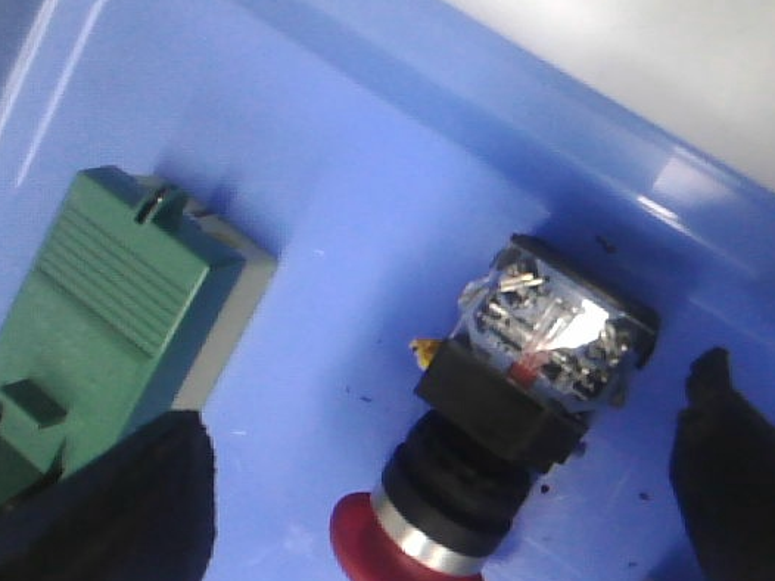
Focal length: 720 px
pre-approach TCP alignment for the green block at (111,320): Left by 6.9 cm; up by 1.2 cm.
fingertips to the blue plastic tray at (341,158): Left by 2.2 cm; up by 4.1 cm; forward by 7.0 cm.
the green block at (111,320) ahead of fingertips along the gripper's axis: 4.5 cm.
sideways offset of the button at (486,443) from fingertips: Right by 0.9 cm.
